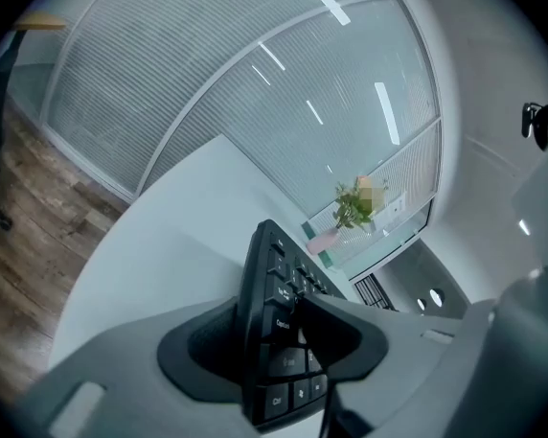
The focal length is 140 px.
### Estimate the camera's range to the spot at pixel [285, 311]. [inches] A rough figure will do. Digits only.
4

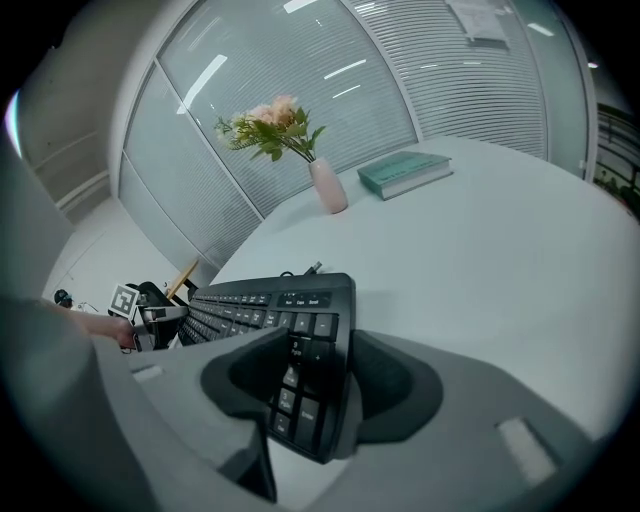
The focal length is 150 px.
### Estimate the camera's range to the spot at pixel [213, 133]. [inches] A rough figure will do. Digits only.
23

